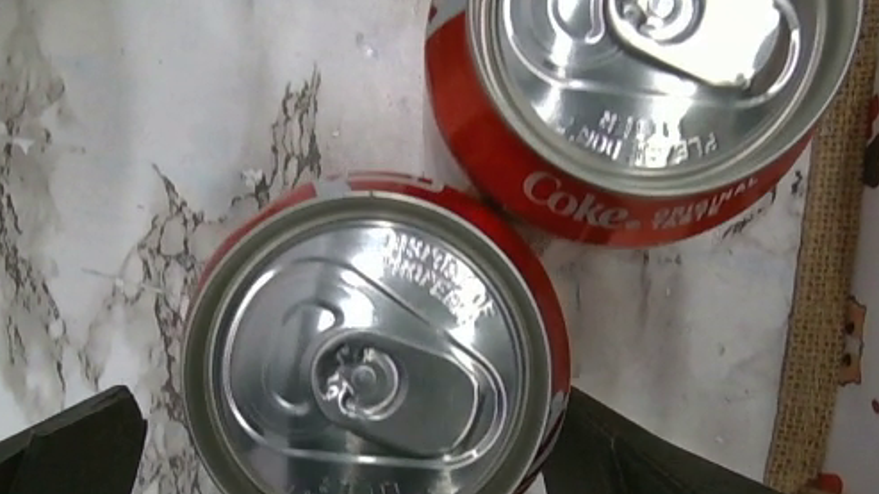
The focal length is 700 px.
Left of the end effector or right of it, where's the red can located at (x=637, y=61)?

Right.

